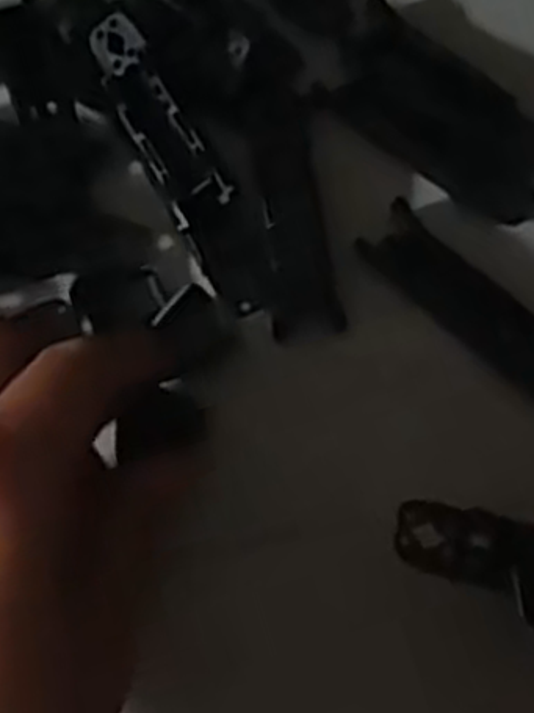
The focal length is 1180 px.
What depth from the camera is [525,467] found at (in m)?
0.300

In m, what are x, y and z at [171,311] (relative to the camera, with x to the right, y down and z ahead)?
(-0.024, -0.012, 0.298)

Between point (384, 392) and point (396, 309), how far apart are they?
0.85 inches

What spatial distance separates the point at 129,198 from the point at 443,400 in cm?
9.7

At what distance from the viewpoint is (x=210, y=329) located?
0.994 feet

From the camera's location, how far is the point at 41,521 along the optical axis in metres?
0.217

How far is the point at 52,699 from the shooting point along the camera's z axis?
0.215m

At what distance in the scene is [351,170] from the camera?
31.5 cm

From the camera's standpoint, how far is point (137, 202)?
310 millimetres

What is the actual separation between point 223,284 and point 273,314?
0.60 inches

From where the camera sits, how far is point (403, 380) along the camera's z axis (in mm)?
305

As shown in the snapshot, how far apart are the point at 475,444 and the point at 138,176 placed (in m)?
0.112

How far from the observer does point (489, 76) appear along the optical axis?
1.080 ft

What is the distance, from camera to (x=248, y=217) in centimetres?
30.4

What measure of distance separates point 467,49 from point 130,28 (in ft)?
0.312

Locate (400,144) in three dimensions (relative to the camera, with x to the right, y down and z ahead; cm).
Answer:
(3.5, -5.7, 31.5)

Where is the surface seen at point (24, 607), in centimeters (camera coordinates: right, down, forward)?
(-4.3, 4.4, 21.0)
